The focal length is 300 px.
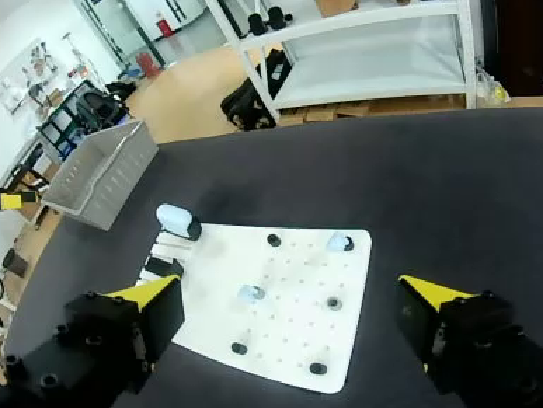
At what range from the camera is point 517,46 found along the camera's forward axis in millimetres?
870

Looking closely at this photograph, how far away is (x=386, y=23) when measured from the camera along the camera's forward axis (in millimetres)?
1409

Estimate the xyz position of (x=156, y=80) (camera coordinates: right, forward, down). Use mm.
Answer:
(-1653, 3695, -1688)

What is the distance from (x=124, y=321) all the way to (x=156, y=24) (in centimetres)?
448.7

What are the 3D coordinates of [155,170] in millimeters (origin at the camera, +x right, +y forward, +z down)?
(-232, 557, -63)

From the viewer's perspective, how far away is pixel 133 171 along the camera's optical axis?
0.56 metres

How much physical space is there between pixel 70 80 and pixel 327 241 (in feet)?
15.08

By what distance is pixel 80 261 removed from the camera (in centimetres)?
49.2

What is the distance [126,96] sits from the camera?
12.326 feet

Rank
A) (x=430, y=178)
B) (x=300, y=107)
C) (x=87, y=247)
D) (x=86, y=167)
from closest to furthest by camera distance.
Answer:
(x=430, y=178), (x=87, y=247), (x=86, y=167), (x=300, y=107)

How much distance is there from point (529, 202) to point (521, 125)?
0.384ft

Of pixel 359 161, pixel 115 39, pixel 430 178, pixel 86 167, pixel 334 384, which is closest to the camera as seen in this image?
pixel 334 384

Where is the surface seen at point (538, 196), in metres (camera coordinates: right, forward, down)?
(0.264, 0.207, 0.000)

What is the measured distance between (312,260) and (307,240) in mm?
24

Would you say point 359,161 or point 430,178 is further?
point 359,161

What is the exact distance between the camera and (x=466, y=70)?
3.365 feet

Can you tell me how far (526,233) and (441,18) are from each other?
65.64 inches

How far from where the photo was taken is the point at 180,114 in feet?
8.37

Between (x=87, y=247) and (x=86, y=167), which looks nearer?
(x=87, y=247)

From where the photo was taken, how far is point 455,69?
1181 mm

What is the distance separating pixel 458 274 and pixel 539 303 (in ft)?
0.28

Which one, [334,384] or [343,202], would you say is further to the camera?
[343,202]

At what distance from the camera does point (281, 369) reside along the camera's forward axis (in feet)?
0.78
